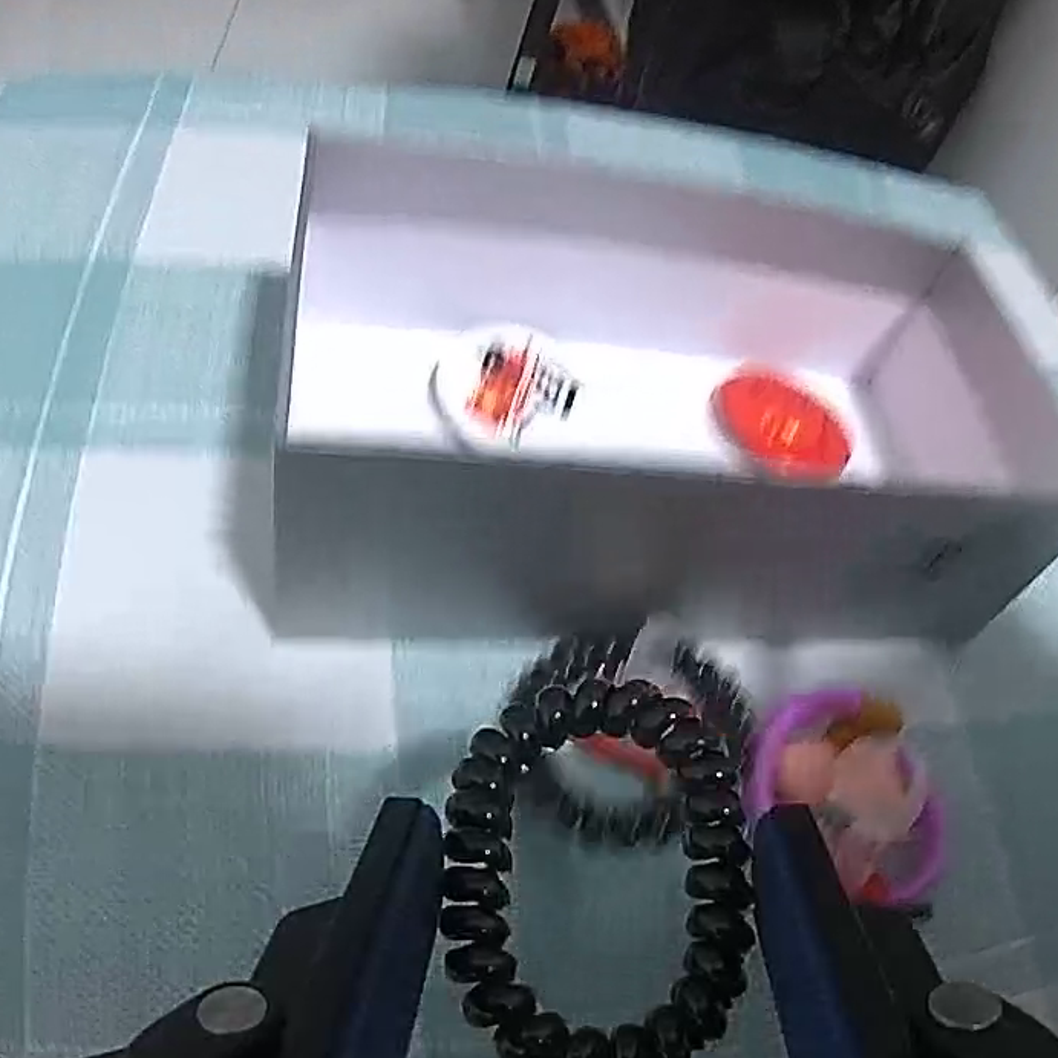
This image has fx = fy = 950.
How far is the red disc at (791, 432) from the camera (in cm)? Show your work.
Physical span: about 4.1 cm
Edge pixels: (718, 389), (844, 464)
Span in pixels = sqrt((844 - 718)^2 + (464 - 389)^2) = 147 px
Depth = focal length * physical span / span in pixels = 950 * 4.1 / 147 = 26.5 cm
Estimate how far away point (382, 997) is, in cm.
8.3
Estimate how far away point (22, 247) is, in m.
0.221
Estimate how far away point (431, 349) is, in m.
0.240
